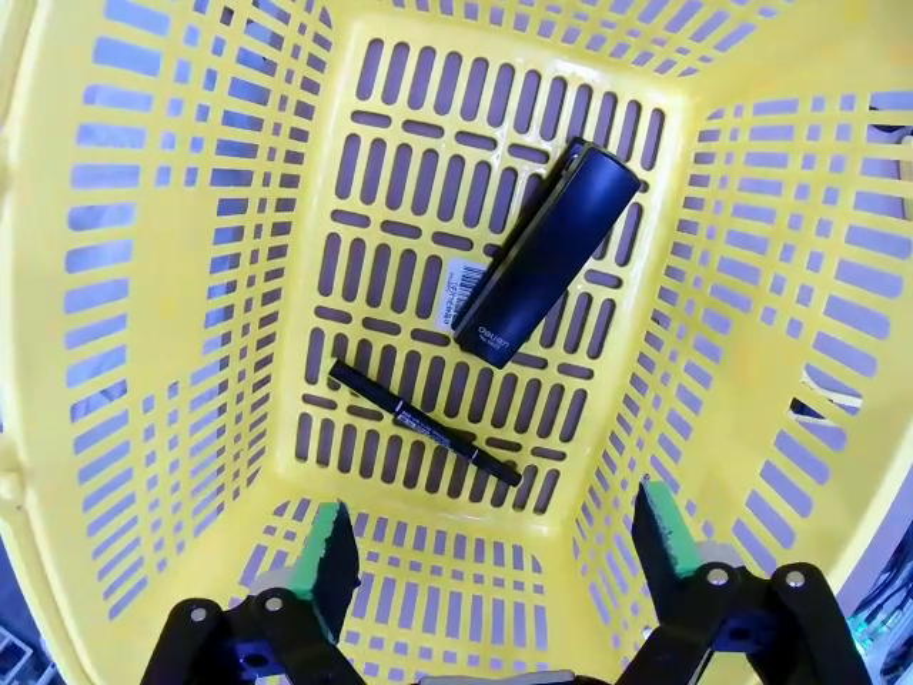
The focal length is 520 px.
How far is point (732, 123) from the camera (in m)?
0.200
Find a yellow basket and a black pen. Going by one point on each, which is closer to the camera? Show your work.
Yellow basket: pixel (171, 286), depth ≈ 16.6 cm
Black pen: pixel (424, 423), depth ≈ 28.3 cm
Comparison: 16.6 < 28.3
Closer to the camera: yellow basket
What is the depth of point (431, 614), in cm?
24.2
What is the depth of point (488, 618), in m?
0.247
